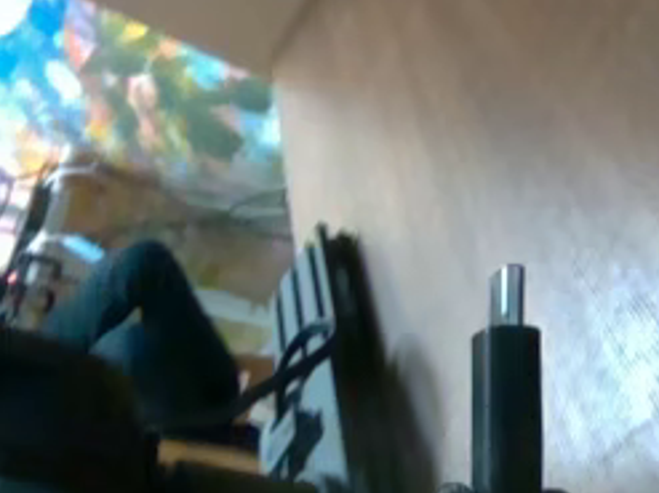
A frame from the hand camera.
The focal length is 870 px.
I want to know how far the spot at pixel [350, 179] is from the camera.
0.521m
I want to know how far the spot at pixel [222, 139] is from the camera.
2.538m
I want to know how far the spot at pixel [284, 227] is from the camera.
2.561m
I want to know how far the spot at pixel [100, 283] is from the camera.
1.826m
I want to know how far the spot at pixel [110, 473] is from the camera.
0.288m
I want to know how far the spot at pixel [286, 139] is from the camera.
0.672m
